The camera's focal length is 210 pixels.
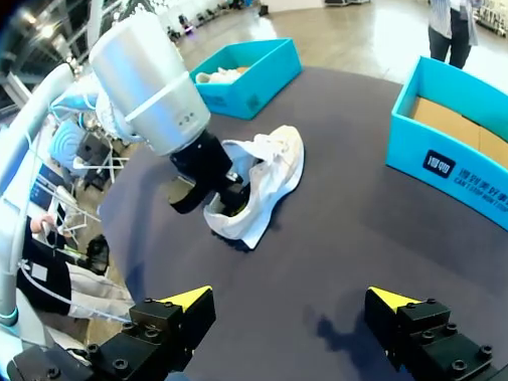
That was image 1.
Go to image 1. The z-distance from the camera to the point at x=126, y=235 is 25.3in.
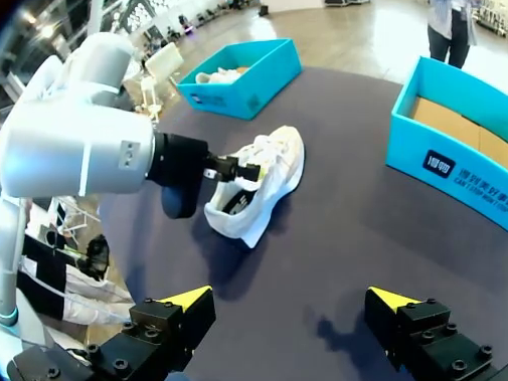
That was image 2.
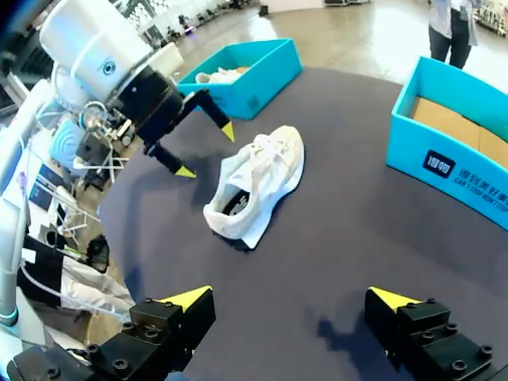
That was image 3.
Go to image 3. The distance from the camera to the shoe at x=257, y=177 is 14.6in.
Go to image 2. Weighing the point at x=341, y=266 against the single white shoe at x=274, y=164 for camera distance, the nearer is the point at x=341, y=266.
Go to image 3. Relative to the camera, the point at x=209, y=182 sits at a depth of 22.3in.
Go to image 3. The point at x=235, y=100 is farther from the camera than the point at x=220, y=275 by 6.5in.
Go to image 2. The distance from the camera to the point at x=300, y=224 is 15.7in.
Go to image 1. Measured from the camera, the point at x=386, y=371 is 7.8in away.
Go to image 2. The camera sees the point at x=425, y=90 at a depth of 15.4in.
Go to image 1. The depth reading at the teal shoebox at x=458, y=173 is 9.2in.
